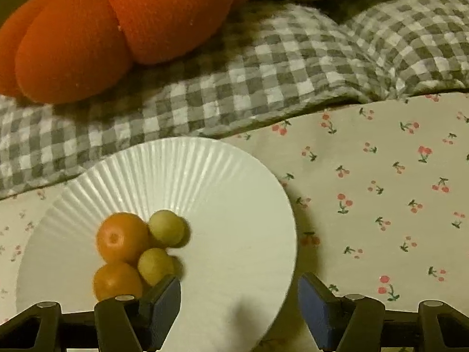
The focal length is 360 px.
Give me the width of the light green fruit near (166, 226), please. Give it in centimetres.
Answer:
about 3 centimetres
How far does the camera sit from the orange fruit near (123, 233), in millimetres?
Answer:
about 249 millimetres
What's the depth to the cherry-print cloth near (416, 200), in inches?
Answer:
about 10 inches
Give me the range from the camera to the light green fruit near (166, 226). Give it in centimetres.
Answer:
about 26 centimetres
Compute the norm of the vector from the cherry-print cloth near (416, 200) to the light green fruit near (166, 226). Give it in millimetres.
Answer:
about 194 millimetres
